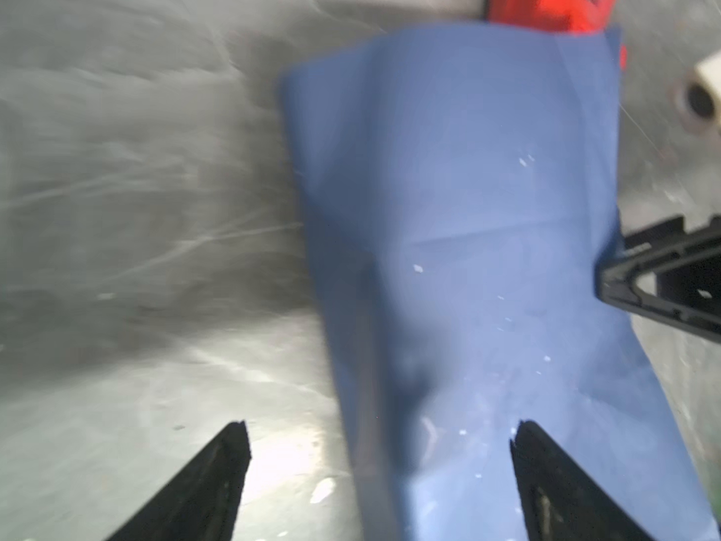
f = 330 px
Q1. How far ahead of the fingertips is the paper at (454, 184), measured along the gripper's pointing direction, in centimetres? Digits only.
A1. 6.1

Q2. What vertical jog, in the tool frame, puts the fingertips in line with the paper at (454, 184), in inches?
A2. up by 2.1

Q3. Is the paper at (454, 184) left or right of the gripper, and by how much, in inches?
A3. right by 1.1

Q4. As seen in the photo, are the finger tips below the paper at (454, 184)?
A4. yes

